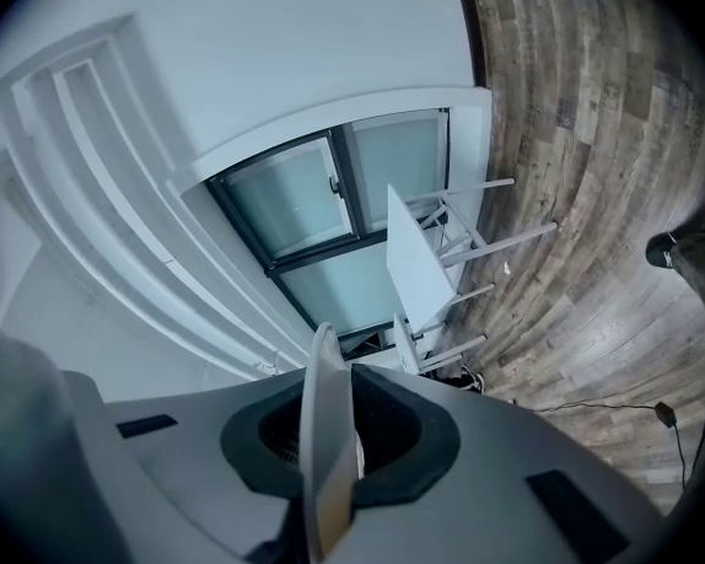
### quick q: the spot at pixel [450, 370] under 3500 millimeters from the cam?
yep

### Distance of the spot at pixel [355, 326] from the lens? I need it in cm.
265.1 centimeters

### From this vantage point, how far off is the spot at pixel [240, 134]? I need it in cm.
60.5 centimeters

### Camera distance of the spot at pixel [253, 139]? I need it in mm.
622 millimeters

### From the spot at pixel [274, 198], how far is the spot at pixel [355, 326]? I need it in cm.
202.0 centimeters

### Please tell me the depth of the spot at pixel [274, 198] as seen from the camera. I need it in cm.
115.0 centimeters

